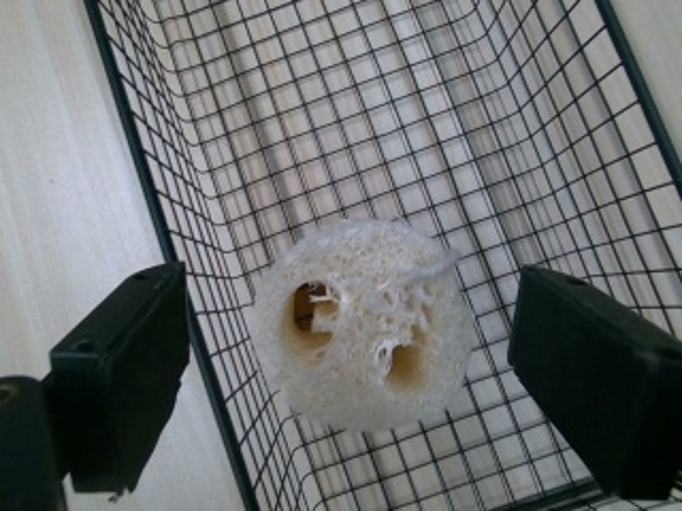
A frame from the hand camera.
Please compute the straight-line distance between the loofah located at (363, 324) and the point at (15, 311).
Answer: Approx. 17.7 centimeters.
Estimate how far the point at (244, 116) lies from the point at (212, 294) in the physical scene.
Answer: Approx. 8.5 centimeters.
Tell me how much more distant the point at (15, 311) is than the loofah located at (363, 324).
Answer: Approx. 7.6 centimeters.
